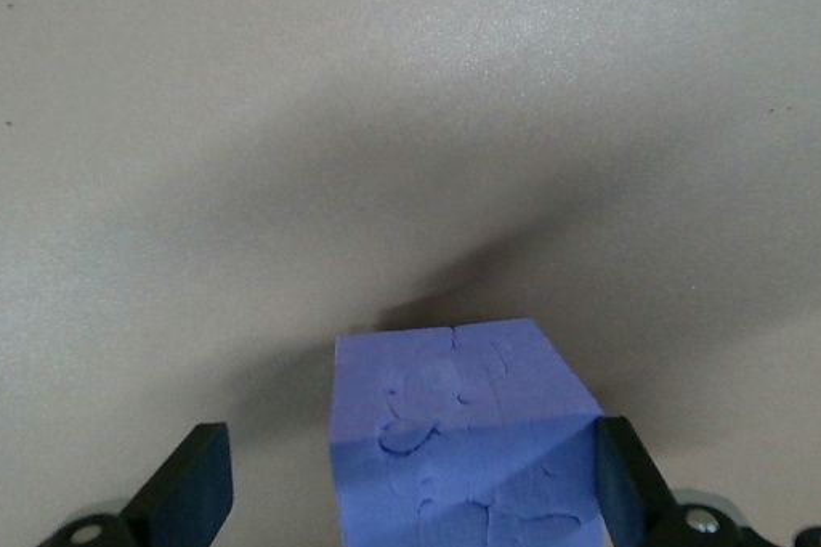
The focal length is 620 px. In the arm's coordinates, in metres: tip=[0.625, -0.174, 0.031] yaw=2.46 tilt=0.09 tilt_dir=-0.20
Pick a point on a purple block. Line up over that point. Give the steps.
Purple block: at (469, 457)
Spot straight below the gripper: (413, 427)
Offset right in the picture ≈ 0.016 m
Offset up in the picture ≈ 0.007 m (measured parallel to the ground, though from here the point appears below the landing spot)
Picture right, in the arm's axes = (cos(yaw), sin(yaw)) = (cos(2.46), sin(2.46)) = (-0.777, 0.630)
Picture up, in the arm's axes = (-sin(yaw), cos(yaw)) = (-0.630, -0.777)
Move = offset right * picture right + offset up * picture up = 0.016 * (-0.777, 0.630) + 0.007 * (-0.630, -0.777) = (-0.017, 0.005) m
Goal = tip + move = (0.625, -0.174) + (-0.017, 0.005) = (0.608, -0.169) m
Distance to move = sqrt((-0.017)^2 + 0.005^2) = 0.018 m
Lined up already (within 0.02 m)? 0.018 < 0.02, so yes
